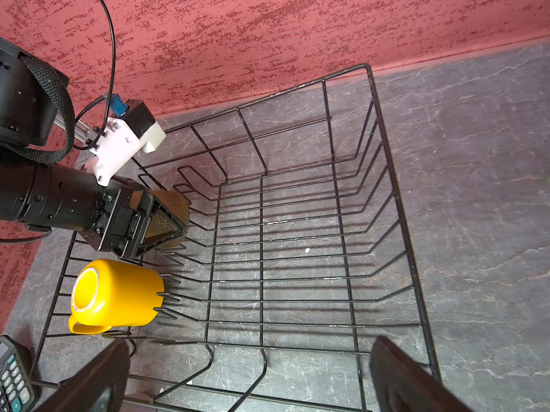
How far are the gripper fingertips from the yellow mug in inches? Round it. Reply in plain English.
=> The yellow mug lies roughly 11 in from the fingertips.
How far are the fingers' ends from the dish rack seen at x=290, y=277 in inches? Round it. Reply in plain English.
=> The separation between the fingertips and the dish rack measures 10 in.
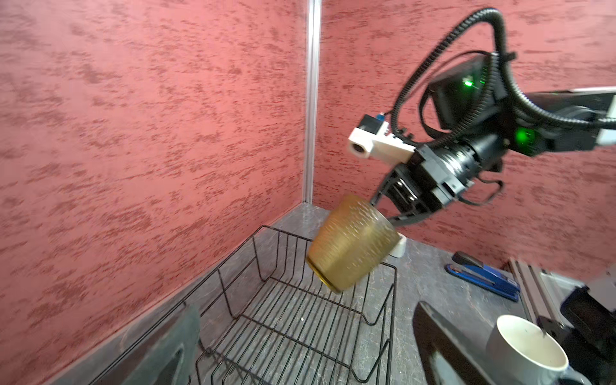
How far are the gripper fingertips from the dish rack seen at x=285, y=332 in inches? Round it. Reply in plain English.
=> The dish rack lies roughly 16 in from the fingertips.
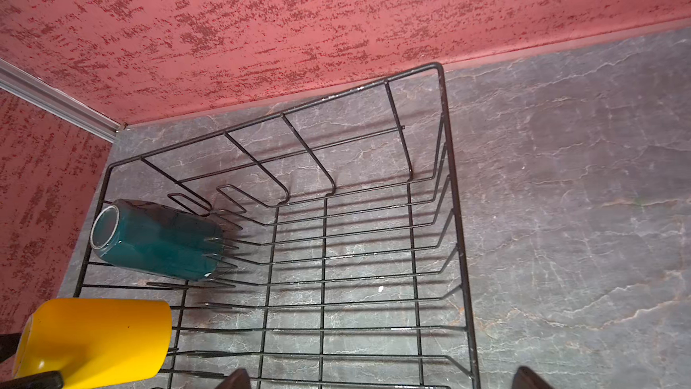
How far are the gripper fingertips from the dish rack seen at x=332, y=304 in inches? Round it. Reply in plain English.
=> The dish rack lies roughly 9 in from the fingertips.
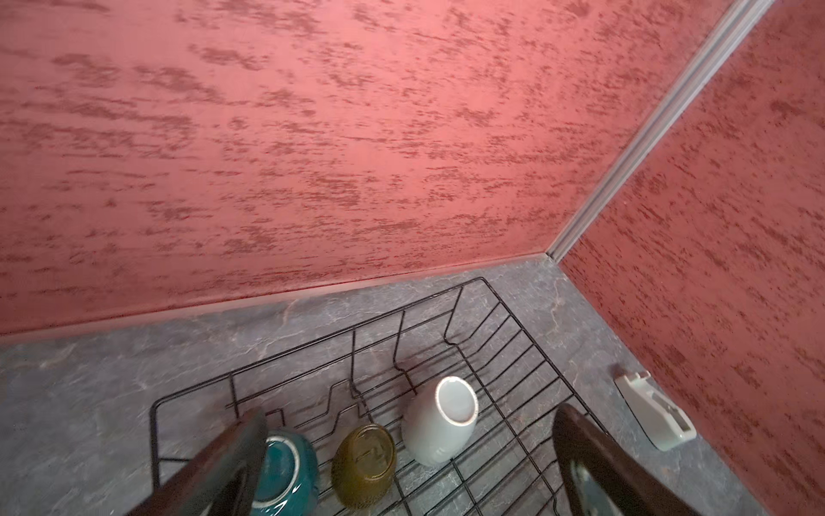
How far are the gripper fingertips from the mug seen at x=442, y=413 in inches? Round it. Reply in plain English.
=> The mug seen at x=442, y=413 lies roughly 10 in from the fingertips.
